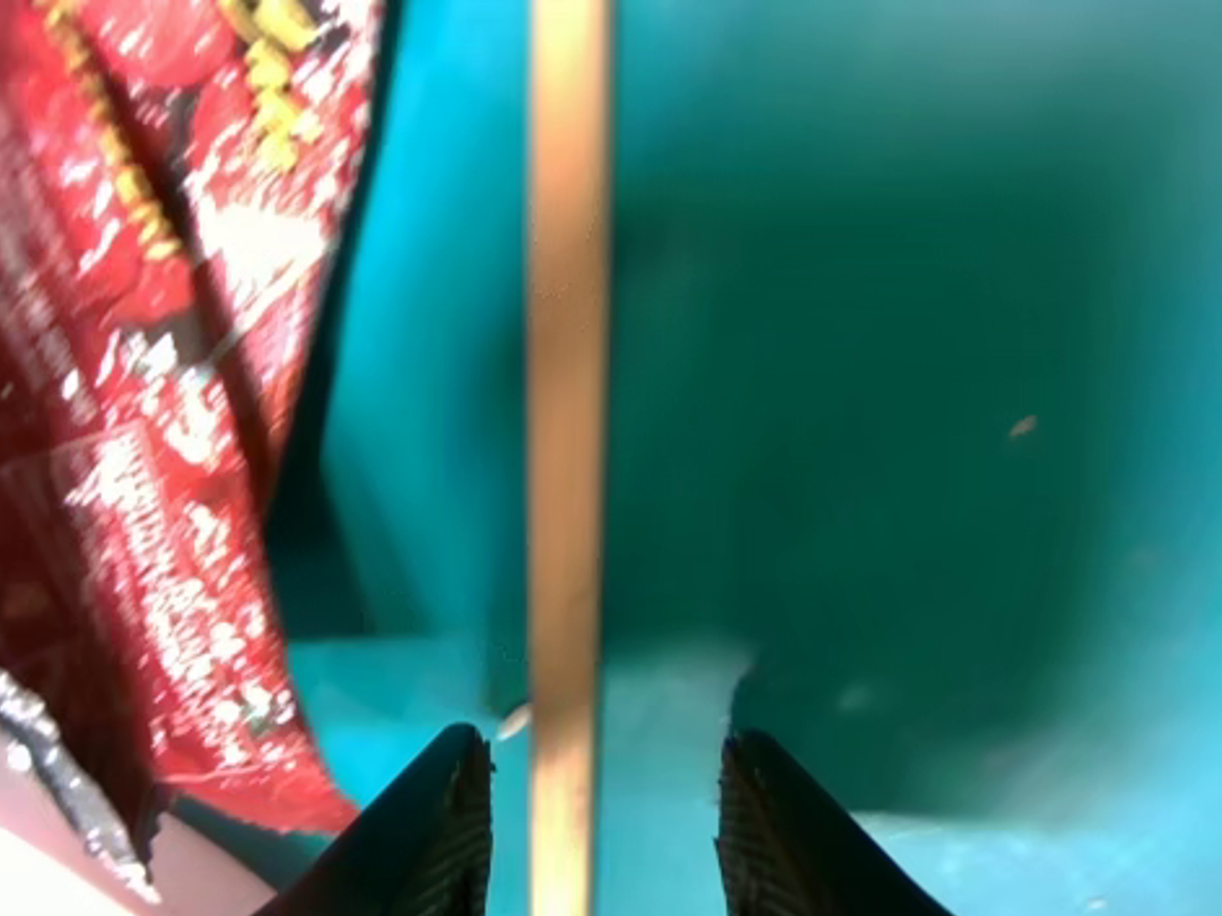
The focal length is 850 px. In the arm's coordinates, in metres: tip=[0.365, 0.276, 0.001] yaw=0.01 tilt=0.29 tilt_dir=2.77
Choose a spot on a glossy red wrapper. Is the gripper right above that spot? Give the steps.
Glossy red wrapper: at (6, 406)
Where the gripper would land: (617, 732)
Error right in the image ≈ -0.053 m
Error up in the image ≈ 0.044 m
Image right, in the arm's axes = (cos(yaw), sin(yaw)) = (cos(0.01), sin(0.01)) = (1.000, 0.010)
Image up, in the arm's axes = (-sin(yaw), cos(yaw)) = (-0.010, 1.000)
Move = error right × image right + error up × image up = -0.053 × (1.000, 0.010) + 0.044 × (-0.010, 1.000) = (-0.053, 0.043) m
New position = tip + move = (0.365, 0.276) + (-0.053, 0.043) = (0.312, 0.319) m
Length of the move = √((-0.053)² + 0.043²) = 0.068 m
Lined up (within 0.02 m)? 0.068 ≥ 0.02, so no
